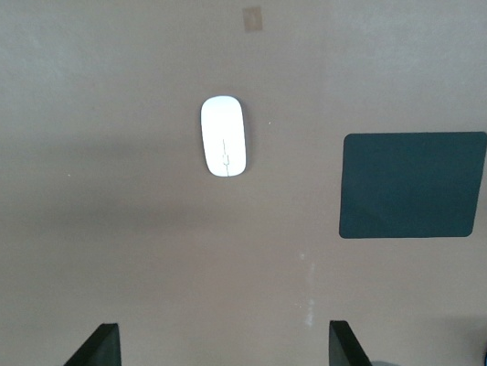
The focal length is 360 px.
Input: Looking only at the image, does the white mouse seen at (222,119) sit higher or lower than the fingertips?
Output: Higher
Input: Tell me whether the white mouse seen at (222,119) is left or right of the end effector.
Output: Left
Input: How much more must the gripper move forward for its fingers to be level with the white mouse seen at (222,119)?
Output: 335 mm
